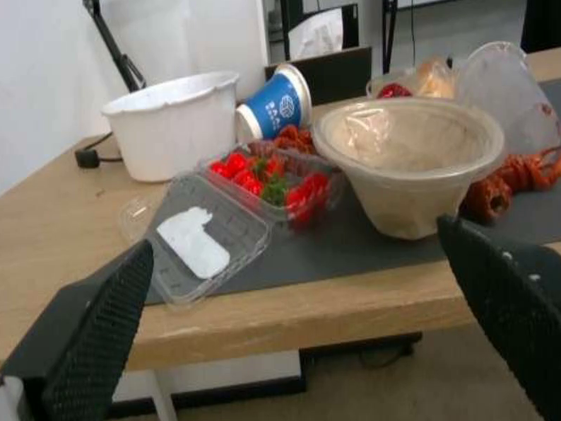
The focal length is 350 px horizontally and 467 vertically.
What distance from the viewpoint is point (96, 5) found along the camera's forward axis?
27.00 inches

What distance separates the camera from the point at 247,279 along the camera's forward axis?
0.287 m

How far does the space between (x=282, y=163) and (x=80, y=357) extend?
35.0 centimetres

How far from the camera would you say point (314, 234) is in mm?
325

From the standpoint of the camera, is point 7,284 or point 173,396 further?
point 173,396

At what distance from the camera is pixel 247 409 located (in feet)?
3.605

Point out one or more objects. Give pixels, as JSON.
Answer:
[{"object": "tan bowl", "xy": [410, 163]}]

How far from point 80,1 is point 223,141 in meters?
0.520

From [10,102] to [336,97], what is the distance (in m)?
0.794

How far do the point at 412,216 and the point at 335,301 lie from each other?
7.8 centimetres

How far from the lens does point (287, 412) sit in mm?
1074

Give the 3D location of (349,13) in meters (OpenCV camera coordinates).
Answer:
(0.499, -1.067, 2.509)

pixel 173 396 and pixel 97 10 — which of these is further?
pixel 173 396

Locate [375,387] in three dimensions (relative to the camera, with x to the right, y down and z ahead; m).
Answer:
(0.301, 0.420, 1.106)

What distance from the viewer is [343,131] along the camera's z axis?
377 mm

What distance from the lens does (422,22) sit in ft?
9.039

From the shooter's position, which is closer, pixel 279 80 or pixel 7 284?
pixel 7 284

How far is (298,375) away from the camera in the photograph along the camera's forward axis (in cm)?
110.9
